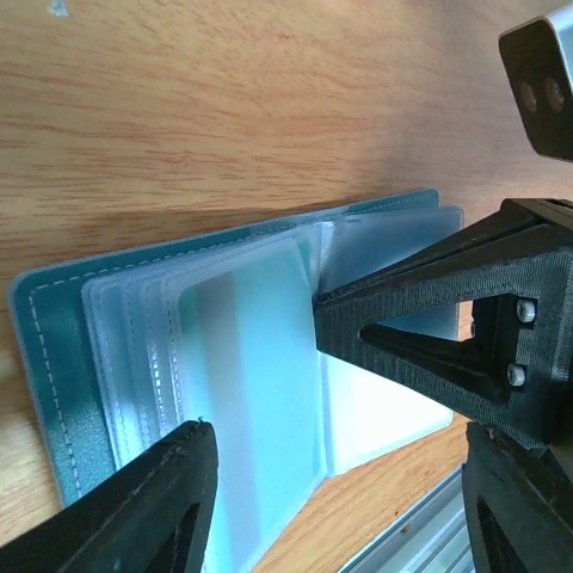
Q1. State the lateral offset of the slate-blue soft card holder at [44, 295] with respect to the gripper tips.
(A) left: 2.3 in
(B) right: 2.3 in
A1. A

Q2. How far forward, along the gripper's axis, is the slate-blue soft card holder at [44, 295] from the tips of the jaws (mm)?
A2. 10 mm

